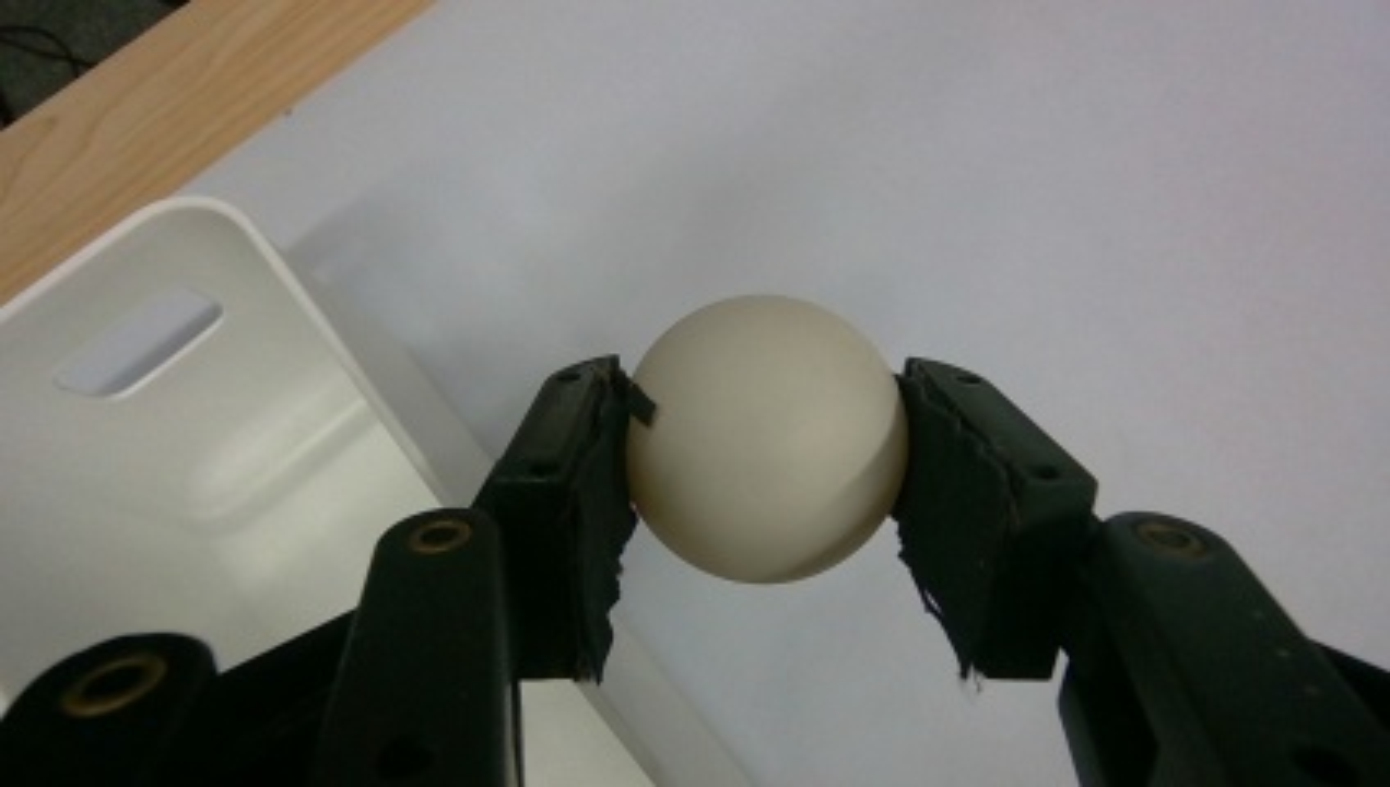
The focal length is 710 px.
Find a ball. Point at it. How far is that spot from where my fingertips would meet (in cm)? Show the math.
Where the fingertips would meet: pixel (755, 441), depth ≈ 11.4 cm
Ball: pixel (768, 450), depth ≈ 9.1 cm
Forward = object depth - fingertip depth = 9.1 - 11.4 = -2.3 cm
Right of the fingertips ≈ 0.0 cm
Down from the fingertips ≈ 0.0 cm
Total distance = √(forward² + right² + down²) = √((-2.3)² + 0.0² + 0.0²) = 2.3 cm
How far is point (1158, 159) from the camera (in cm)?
25.5
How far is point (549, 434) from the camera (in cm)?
8.5
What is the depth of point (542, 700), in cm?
22.4
